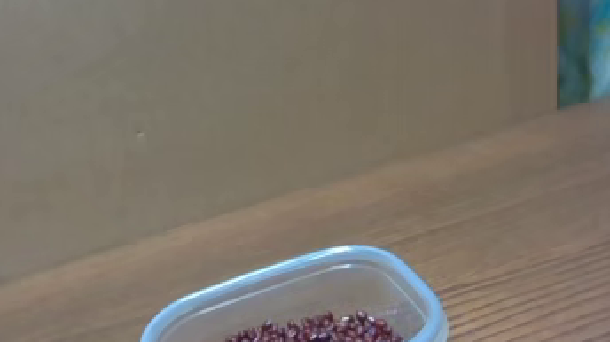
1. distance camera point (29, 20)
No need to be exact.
~21 inches
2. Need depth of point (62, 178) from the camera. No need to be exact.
~23 inches
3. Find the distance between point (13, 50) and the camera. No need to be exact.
~21 inches
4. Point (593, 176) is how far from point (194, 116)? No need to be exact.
~15 inches
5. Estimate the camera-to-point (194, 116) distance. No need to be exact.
~23 inches
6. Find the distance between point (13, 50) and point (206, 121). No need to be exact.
~8 inches
